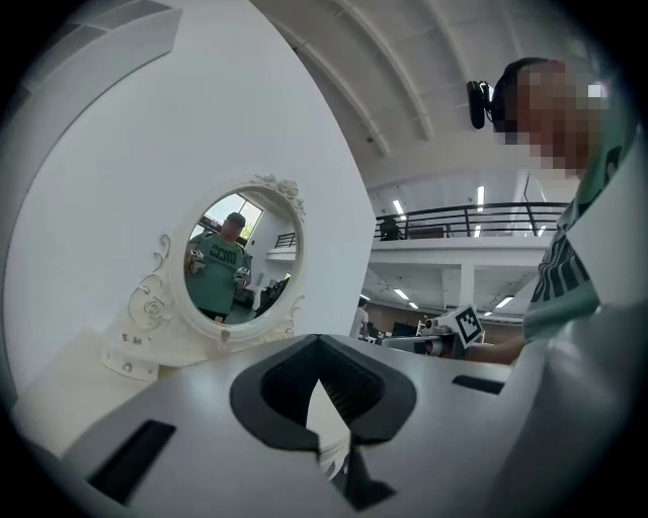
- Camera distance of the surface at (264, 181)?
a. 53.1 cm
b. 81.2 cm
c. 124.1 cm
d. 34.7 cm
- a.
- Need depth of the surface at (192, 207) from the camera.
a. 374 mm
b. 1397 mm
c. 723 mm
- a.
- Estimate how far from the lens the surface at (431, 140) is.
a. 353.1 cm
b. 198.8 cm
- a.
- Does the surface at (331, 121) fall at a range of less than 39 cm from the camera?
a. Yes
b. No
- b.
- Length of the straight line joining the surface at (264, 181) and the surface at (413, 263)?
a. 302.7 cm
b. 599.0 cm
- a.
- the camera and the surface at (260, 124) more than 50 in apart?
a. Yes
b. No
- b.
